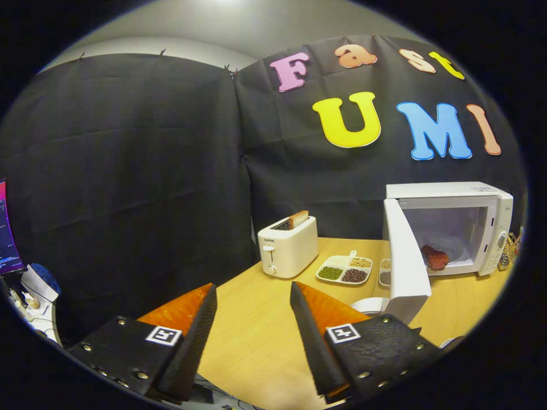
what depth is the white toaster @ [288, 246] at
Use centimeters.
46.6 cm
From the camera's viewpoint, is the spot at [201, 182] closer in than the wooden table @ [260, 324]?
nope
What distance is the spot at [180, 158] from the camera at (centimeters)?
72.5 cm
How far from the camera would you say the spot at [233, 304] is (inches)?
15.2 in
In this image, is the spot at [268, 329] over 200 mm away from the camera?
yep
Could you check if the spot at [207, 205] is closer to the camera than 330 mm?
nope
